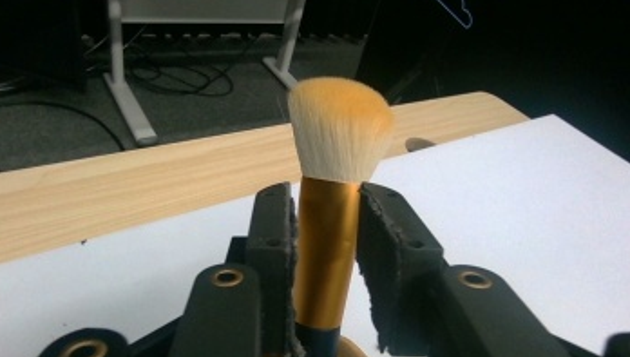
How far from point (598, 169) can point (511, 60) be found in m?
0.69

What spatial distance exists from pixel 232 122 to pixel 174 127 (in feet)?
0.73

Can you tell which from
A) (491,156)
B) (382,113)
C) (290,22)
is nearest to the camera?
(382,113)

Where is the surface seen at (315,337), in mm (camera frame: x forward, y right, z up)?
(97, 0, -40)

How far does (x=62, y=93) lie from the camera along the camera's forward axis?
1.36 m

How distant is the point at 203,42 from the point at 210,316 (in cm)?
203.2

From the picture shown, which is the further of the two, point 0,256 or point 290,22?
point 290,22

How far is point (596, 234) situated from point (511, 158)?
0.353 feet

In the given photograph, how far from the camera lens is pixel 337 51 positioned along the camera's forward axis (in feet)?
7.36

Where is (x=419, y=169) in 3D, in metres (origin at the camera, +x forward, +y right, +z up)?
(0.373, 0.096, 0.008)

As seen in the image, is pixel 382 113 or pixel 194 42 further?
pixel 194 42

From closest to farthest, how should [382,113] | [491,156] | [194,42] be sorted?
1. [382,113]
2. [491,156]
3. [194,42]

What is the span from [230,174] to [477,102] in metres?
0.41

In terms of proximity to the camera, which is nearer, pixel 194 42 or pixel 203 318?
pixel 203 318

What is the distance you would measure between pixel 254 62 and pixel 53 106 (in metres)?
0.90

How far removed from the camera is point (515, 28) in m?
1.07

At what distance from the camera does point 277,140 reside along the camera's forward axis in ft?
1.24

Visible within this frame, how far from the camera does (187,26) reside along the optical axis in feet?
5.96

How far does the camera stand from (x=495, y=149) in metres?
0.44

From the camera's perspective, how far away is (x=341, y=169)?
0.09 metres

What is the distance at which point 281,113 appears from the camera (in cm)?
163.8

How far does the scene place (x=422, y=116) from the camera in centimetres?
49.8

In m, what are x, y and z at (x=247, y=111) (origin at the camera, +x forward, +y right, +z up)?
(1.577, -0.275, 0.268)
